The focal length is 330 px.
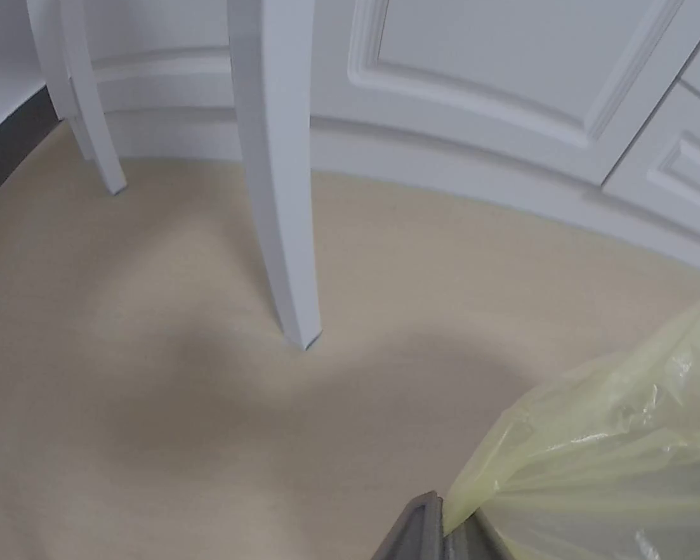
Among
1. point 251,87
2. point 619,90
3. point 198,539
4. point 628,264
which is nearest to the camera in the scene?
point 251,87

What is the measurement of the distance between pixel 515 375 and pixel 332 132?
361 millimetres

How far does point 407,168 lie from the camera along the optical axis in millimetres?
440

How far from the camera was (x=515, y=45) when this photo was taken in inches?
11.03

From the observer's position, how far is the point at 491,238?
410 mm

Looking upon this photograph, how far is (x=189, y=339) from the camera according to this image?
30.5 centimetres

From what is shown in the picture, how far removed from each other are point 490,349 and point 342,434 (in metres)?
0.170

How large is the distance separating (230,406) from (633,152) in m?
0.540

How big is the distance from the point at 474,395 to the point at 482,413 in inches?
0.74

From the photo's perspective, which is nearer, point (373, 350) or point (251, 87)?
point (251, 87)

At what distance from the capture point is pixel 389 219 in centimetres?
41.7

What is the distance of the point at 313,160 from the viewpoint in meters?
0.453

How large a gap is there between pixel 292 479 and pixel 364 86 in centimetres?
39.4

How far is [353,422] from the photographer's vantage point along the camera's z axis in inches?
10.33

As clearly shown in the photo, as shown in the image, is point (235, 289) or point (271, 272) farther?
point (235, 289)

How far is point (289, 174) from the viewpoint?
0.551 ft

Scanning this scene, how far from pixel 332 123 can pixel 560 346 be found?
382mm

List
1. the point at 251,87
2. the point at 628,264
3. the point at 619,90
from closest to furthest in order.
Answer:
the point at 251,87 → the point at 619,90 → the point at 628,264

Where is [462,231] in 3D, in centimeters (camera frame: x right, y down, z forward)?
(14.2, -6.5, 41.3)

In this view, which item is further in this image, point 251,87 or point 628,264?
point 628,264

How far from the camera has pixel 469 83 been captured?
32.7 cm

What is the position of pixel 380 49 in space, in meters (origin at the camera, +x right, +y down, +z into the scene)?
(0.019, -0.244, 0.320)

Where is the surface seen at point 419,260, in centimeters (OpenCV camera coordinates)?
(7.8, -2.3, 37.7)
